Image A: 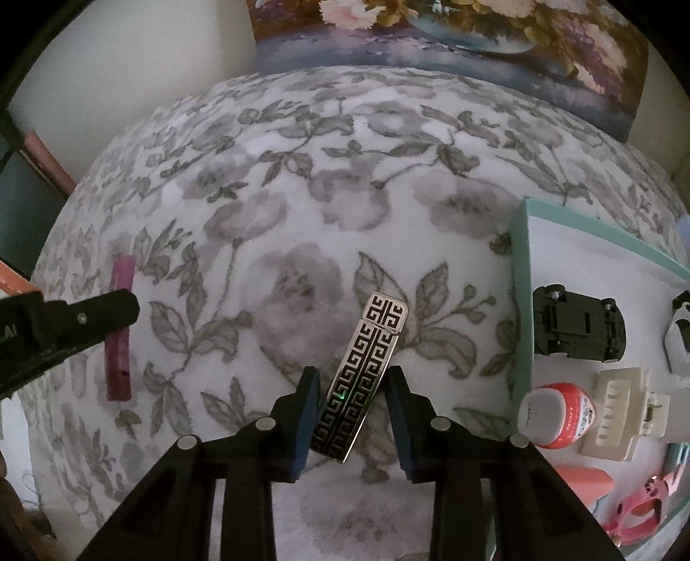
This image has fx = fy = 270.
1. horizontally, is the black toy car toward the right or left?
Right
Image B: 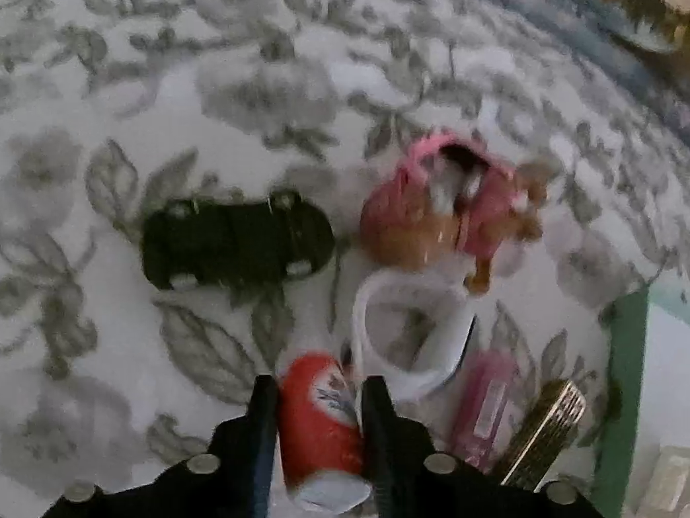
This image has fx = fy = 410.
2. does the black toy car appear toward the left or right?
Left
